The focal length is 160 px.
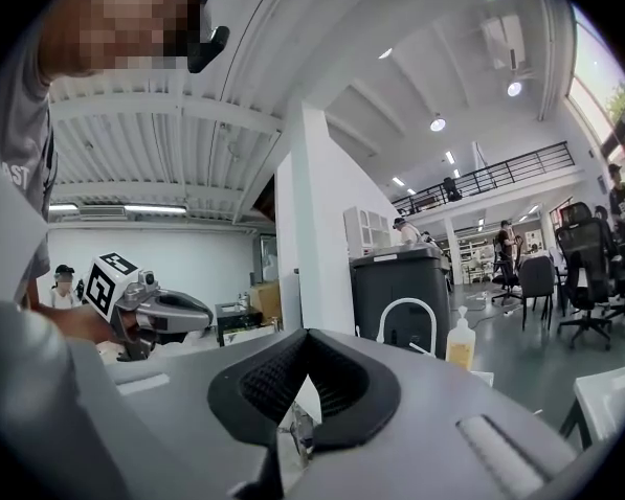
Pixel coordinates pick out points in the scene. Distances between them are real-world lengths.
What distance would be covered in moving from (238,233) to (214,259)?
0.958 m

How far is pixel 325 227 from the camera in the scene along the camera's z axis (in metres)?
0.912

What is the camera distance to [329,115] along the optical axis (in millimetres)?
3334

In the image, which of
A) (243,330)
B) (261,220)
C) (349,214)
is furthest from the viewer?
(261,220)

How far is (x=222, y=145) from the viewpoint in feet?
5.447

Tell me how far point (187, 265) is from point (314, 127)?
13.033ft

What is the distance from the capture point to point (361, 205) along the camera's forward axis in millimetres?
2683

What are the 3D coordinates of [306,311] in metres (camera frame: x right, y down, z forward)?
(-0.039, 0.383, 0.948)

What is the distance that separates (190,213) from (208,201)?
811 millimetres

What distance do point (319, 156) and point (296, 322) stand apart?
1.693 m

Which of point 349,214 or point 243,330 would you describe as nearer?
point 243,330

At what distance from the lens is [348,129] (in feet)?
12.174

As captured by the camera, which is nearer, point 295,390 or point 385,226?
point 295,390

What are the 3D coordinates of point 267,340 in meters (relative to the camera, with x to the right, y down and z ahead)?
(-0.026, 0.053, 0.083)

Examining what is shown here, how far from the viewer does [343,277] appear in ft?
3.079

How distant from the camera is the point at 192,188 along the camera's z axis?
2274 mm

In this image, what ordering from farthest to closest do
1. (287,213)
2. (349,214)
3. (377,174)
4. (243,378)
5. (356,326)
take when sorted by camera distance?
(377,174) → (349,214) → (287,213) → (356,326) → (243,378)

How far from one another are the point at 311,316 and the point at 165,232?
4239mm

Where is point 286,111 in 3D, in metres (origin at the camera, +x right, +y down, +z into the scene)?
(-0.271, -1.464, 1.333)

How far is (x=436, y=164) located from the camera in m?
4.396

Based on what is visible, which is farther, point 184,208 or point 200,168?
point 184,208

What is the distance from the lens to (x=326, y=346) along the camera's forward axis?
0.270 feet

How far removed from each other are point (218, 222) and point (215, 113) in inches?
122.45
